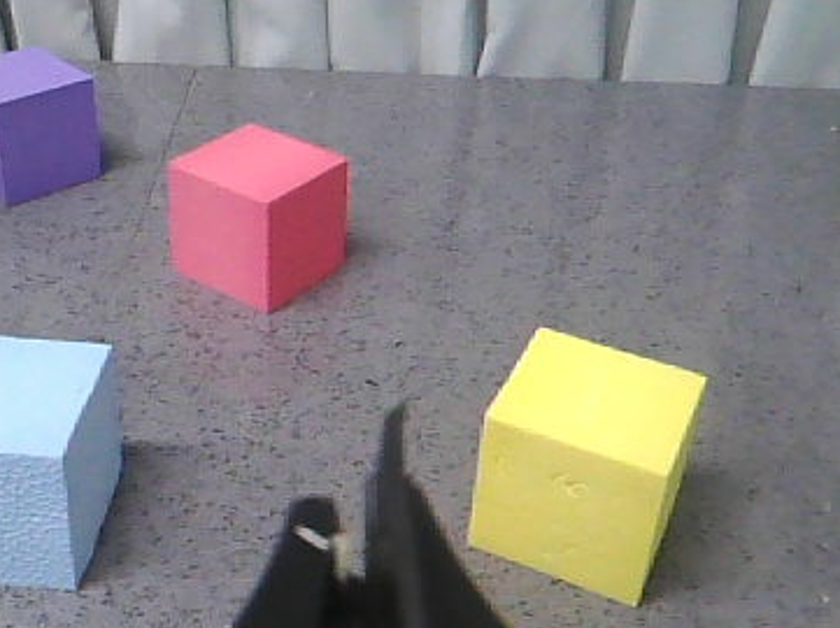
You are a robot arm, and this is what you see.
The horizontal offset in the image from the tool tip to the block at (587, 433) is 3.0 inches to the right.
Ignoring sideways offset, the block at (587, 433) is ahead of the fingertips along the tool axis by 9.2 inches.
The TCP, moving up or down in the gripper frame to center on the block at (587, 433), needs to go 4.4 inches down.
